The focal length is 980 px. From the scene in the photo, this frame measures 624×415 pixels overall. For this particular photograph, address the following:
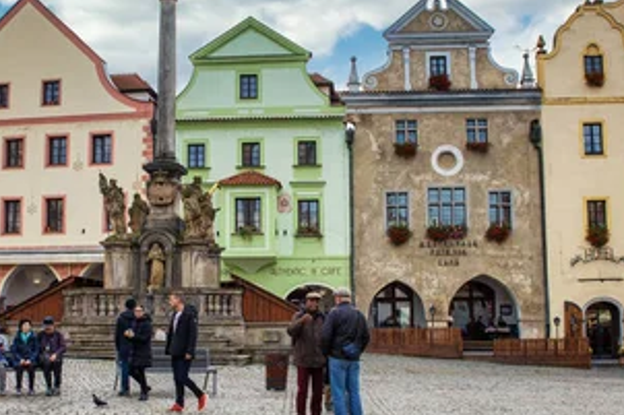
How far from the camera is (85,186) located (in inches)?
1665

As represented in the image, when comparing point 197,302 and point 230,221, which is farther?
point 230,221

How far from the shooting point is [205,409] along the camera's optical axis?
1446 cm

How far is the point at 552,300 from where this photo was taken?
3969 centimetres

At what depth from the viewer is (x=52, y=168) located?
42799 millimetres

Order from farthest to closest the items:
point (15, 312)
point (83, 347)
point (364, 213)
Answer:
1. point (364, 213)
2. point (15, 312)
3. point (83, 347)

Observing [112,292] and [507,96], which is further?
[507,96]

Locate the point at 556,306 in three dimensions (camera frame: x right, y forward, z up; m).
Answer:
(9.86, 39.66, -4.01)

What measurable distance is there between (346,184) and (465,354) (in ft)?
33.4

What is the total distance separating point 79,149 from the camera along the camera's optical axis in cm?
4273

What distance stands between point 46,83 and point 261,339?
22819 millimetres

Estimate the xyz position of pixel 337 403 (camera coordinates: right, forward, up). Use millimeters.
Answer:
(304, 11576, -2334)

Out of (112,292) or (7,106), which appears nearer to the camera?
(112,292)

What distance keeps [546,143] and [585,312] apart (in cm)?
713

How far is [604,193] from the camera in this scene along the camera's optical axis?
40.6 meters

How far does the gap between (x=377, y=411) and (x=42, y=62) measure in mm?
32912

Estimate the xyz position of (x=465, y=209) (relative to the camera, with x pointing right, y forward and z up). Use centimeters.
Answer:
(636, 4067, -9)

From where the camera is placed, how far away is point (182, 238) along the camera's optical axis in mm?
26467

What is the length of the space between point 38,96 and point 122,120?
4.25m

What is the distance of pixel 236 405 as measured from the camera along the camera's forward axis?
15116 millimetres

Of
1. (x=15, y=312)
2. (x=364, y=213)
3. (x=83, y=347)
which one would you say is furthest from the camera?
(x=364, y=213)

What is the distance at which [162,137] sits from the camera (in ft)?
91.6

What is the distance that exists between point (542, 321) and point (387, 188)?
8256 mm
